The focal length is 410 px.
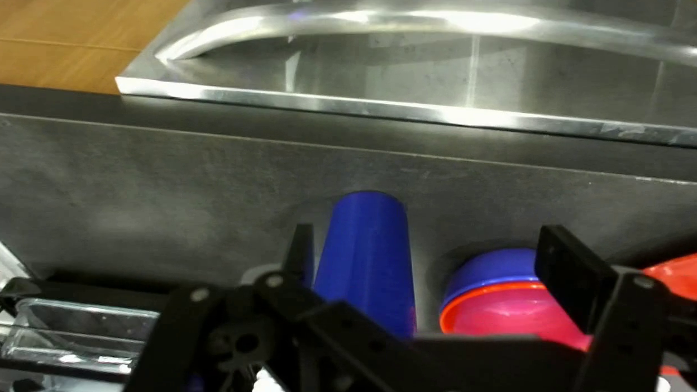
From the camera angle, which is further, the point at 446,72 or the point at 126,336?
the point at 126,336

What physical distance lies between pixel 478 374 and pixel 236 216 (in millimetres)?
320

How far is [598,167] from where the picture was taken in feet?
0.914

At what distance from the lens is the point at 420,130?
303 mm

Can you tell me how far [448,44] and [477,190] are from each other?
0.454 feet

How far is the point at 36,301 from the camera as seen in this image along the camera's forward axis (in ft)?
1.477

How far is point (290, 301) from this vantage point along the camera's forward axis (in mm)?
106

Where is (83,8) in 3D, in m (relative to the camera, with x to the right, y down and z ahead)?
(-0.296, -0.209, 0.458)

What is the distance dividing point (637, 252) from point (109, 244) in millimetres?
502

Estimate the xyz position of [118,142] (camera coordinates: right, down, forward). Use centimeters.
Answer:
(-18.0, -4.2, 32.1)

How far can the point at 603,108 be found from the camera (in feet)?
0.964

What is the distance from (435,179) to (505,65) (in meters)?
0.117

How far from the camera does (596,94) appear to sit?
0.304 metres

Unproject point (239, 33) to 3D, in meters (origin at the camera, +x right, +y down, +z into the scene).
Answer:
(-0.087, -0.130, 0.327)

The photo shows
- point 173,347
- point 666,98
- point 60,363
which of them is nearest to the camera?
point 173,347

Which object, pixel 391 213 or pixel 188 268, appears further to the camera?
pixel 188 268

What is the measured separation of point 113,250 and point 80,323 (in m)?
0.088

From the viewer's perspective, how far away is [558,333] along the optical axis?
35.7cm

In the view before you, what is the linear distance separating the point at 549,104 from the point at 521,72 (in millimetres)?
42

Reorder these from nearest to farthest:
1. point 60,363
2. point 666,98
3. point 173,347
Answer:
point 173,347 → point 666,98 → point 60,363

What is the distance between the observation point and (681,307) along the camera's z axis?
113 mm

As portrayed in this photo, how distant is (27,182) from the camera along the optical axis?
375 millimetres

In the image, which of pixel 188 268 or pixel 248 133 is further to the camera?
pixel 188 268
